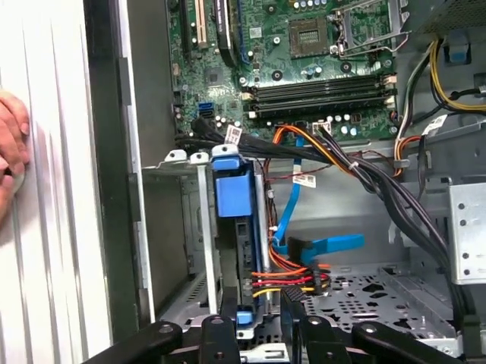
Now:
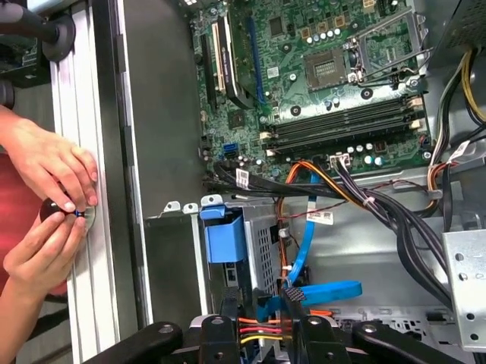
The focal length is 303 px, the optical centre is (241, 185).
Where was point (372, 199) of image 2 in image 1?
[356, 164]
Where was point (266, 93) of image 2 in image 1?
[249, 53]
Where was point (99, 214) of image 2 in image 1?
[31, 174]
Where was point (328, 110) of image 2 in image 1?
[309, 78]
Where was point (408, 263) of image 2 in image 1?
[399, 220]
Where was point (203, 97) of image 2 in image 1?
[176, 48]
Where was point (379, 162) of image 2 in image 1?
[354, 133]
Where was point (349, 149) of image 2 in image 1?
[329, 118]
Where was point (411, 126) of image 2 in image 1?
[386, 101]
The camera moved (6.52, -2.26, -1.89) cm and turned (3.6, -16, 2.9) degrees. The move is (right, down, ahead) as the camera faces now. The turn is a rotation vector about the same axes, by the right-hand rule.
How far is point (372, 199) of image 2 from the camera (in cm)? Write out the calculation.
In image 1: (356, 164)
Lens distortion: small
Without the rotation = (356, 164) rotated by (-3.6, 16, -2.9) degrees = (466, 172)
Disparity in x = 466 - 372 = 94 px
Pixels from centre = 466 - 241 = 225 px
Depth = (focal length * move right - pixels from centre * move ahead) / disparity = (303 * 6.52 - 225 * (-1.89)) / 94 = (1975.56 - (-425.25)) / 94 = 2400.81 / 94 = 25.5 cm
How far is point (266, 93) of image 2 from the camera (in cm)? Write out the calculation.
In image 1: (249, 53)
Lens distortion: small
Without the rotation = (249, 53) rotated by (-3.6, 16, -2.9) degrees = (329, 68)
Disparity in x = 329 - 266 = 63 px
Pixels from centre = 329 - 241 = 88 px
Depth = (focal length * move right - pixels from centre * move ahead) / disparity = (303 * 6.52 - 88 * (-1.89)) / 63 = (1975.56 - (-166.32)) / 63 = 2141.88 / 63 = 34.0 cm
